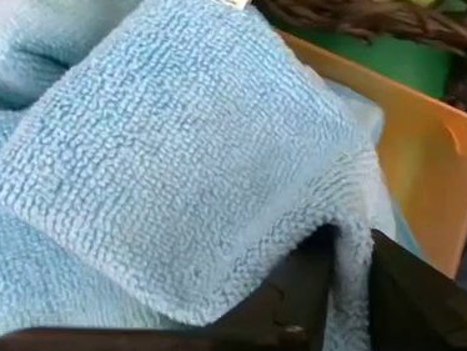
Q1. If this photo were printed mirror-reversed across a two-page spread, which page would the bright blue microfiber towel at (129, 151) be on, right or left?
a) left
b) right
A1. b) right

Q2. Should a planner that only sees the left half of the picture be able to grasp the tan bin at (433, 145)?
a) yes
b) no
A2. b) no

